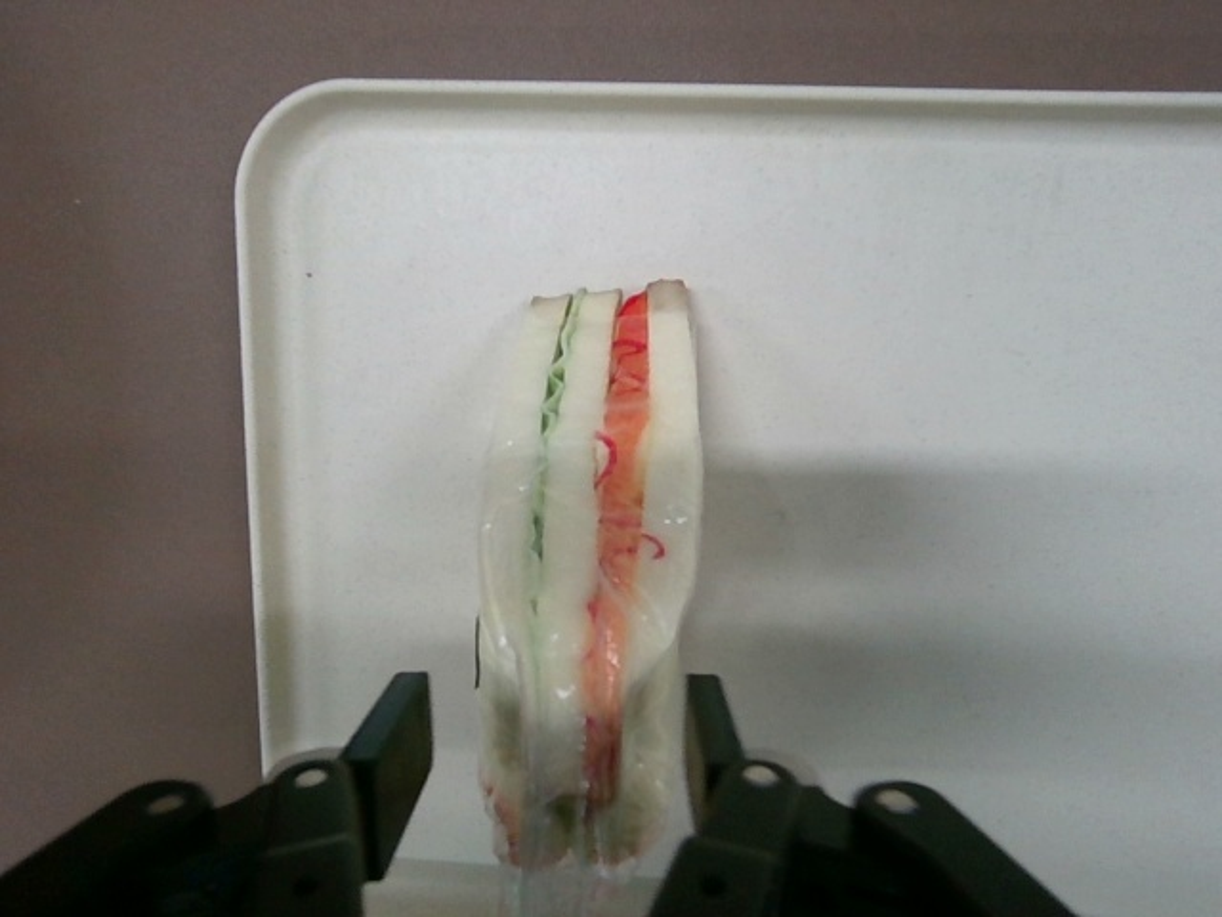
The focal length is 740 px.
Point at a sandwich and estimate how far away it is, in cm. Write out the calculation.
Pixel: (587, 572)
Opposite edges: (482, 594), (688, 599)
Apparent span = √((688 - 482)² + (599 - 594)²) = 206 px
Actual span ≈ 4.4 cm
Depth = focal length × actual span / apparent span = 740 × 4.4 / 206 = 15.8 cm
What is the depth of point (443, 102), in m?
0.209
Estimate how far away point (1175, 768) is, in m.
0.230
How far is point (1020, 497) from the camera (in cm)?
22.0
